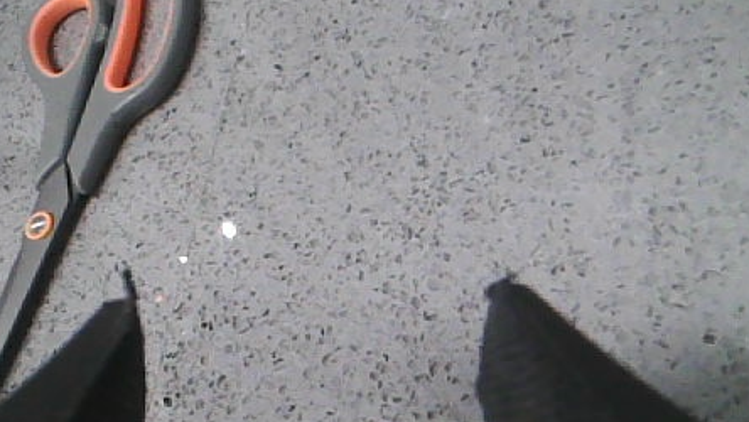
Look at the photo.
(1) Quick one: depth of the scissors at x=95, y=103?
A. 140 millimetres
B. 676 millimetres
C. 308 millimetres
Solution: C
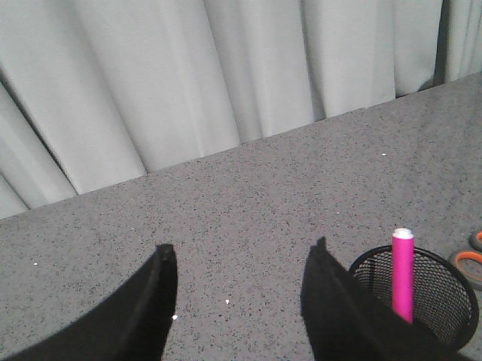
(2) Quick one: depth of the scissors at x=465, y=253?
A. 711 millimetres
B. 387 millimetres
Solution: B
